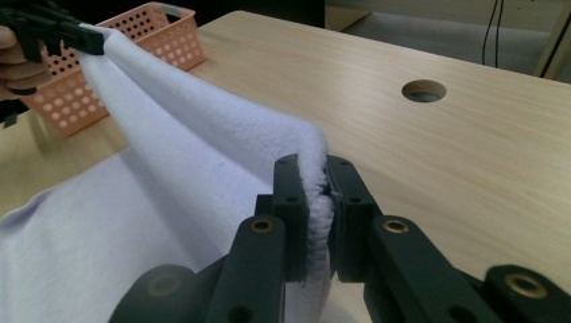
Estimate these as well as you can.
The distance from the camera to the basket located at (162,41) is 47.2 cm.
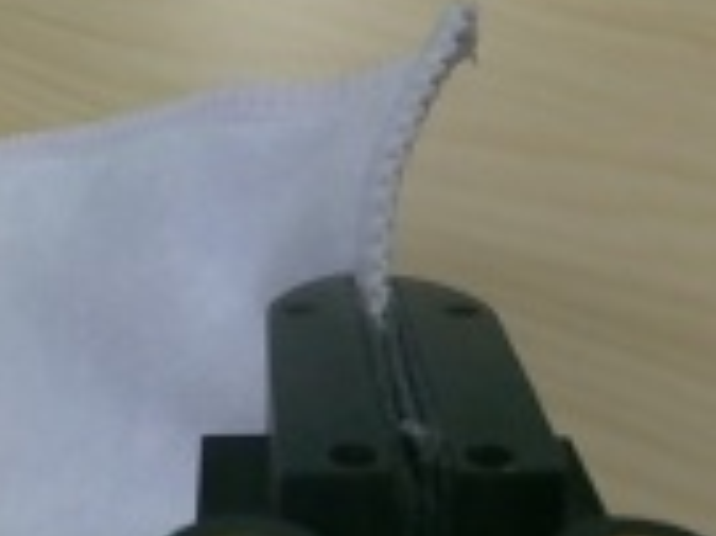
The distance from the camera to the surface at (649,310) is 22.2 cm.
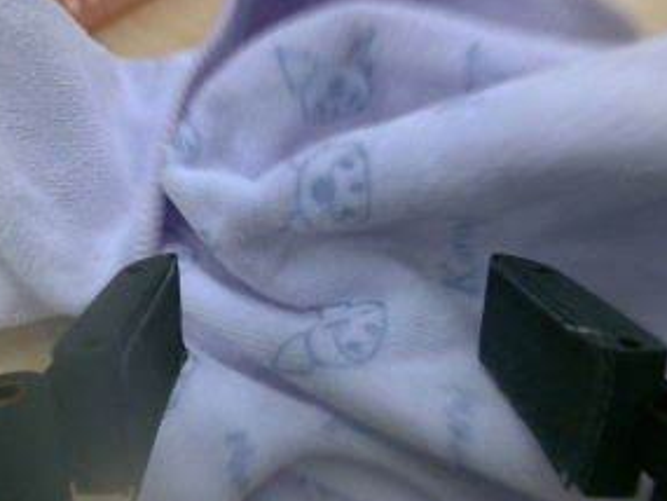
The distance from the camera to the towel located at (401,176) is 8.9 cm.
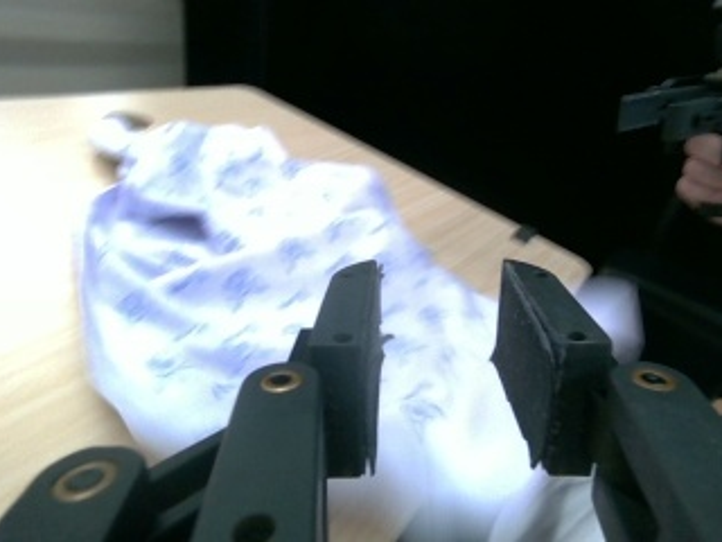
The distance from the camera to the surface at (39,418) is 25.7 cm.
